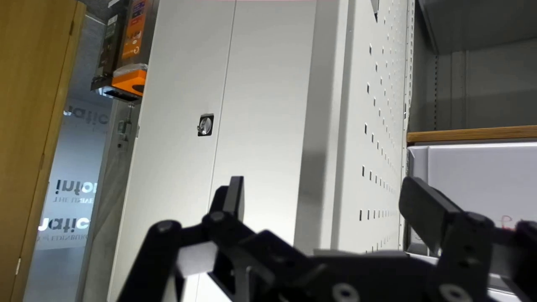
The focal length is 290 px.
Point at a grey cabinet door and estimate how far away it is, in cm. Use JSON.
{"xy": [329, 167], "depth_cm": 16.7}
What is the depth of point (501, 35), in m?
1.114
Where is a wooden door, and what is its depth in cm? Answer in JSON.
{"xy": [31, 126], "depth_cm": 189.3}
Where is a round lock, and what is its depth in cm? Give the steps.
Pixel: (205, 125)
Edge pixels: (204, 136), (206, 113)
Size in the image = sqrt((206 - 204)^2 + (136 - 113)^2) = 23 px
Actual size: about 9.7 cm
Distance = focal length * actual size / size in the image = 290 * 9.7 / 23 = 122.3 cm
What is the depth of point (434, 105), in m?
1.257
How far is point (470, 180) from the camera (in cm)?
63.4
